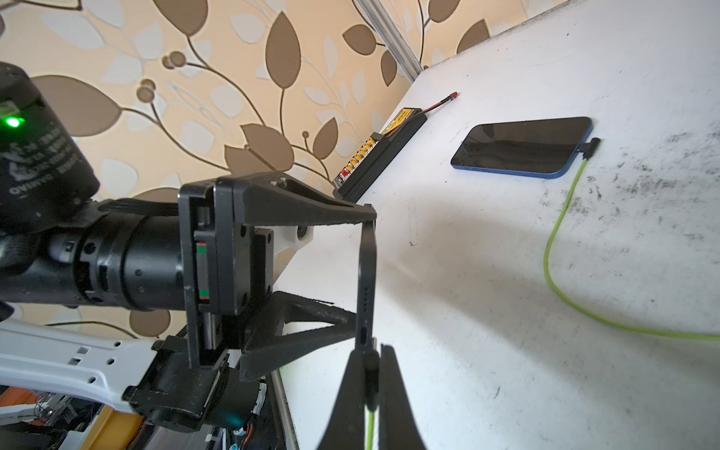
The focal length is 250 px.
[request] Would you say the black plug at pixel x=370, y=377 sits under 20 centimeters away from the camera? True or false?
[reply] True
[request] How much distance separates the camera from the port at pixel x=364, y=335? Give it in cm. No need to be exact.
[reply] Roughly 12 centimeters
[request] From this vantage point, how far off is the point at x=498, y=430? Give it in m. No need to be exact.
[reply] Roughly 0.17 meters
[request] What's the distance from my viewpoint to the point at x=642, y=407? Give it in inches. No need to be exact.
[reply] Roughly 5 inches
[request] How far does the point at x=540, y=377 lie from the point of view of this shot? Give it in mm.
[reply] Roughly 174 millimeters
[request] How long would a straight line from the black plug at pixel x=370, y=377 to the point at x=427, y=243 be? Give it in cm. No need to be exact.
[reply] Roughly 25 centimeters
